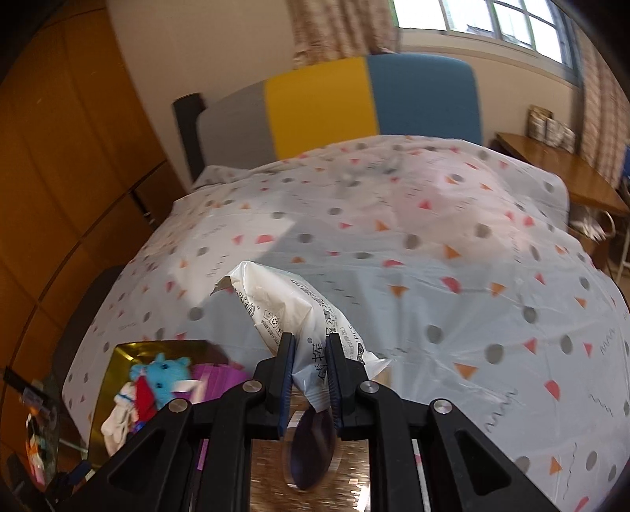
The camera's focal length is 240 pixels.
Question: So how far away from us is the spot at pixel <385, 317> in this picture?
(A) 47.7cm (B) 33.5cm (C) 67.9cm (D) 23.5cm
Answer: (B)

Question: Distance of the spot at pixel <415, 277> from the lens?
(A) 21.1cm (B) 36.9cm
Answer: (B)

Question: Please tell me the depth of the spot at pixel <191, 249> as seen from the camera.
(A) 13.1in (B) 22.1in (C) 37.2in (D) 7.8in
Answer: (B)

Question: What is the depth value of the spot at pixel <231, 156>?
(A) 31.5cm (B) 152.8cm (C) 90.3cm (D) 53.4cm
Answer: (C)

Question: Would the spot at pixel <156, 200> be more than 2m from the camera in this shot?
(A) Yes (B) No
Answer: (B)

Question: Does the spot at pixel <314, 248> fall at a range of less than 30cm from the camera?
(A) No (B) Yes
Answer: (A)

